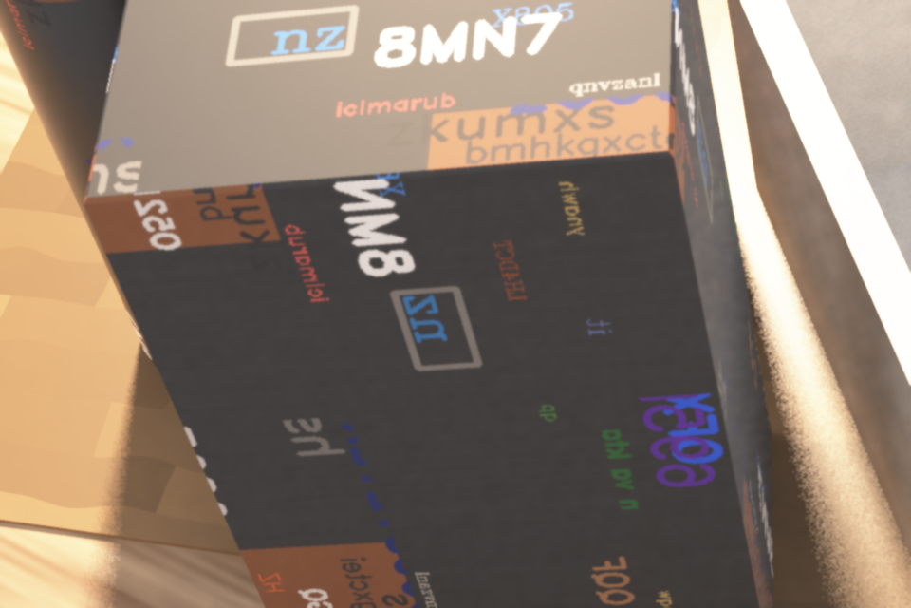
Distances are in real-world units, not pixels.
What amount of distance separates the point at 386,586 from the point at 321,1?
4.85 inches

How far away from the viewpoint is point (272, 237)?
16.90 inches

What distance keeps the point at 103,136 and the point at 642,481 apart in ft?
0.383

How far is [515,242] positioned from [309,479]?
0.078 meters

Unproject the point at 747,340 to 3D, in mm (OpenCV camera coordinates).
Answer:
(58, 7, 519)

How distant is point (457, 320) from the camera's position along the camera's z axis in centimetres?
44.3

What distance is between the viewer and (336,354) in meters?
0.452

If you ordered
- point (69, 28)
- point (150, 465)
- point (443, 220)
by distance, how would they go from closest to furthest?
point (443, 220)
point (69, 28)
point (150, 465)

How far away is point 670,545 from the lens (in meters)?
0.491

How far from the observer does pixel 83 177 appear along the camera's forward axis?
54.9 centimetres

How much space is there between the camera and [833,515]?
1.799 ft

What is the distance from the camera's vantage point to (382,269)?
43.4 centimetres

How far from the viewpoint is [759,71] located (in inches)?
21.50

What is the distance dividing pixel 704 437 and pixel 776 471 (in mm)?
98

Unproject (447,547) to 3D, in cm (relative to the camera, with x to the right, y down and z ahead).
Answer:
(-0.2, 4.6, 49.6)

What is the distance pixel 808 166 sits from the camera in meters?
0.517

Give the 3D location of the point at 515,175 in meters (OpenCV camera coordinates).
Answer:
(0.009, -0.020, 0.414)

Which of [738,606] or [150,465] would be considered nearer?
[738,606]

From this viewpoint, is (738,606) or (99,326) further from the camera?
(99,326)

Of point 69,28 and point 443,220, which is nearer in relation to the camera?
point 443,220

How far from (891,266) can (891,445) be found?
44 millimetres

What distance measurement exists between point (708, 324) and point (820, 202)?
0.081 meters

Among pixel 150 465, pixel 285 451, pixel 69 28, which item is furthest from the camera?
pixel 150 465
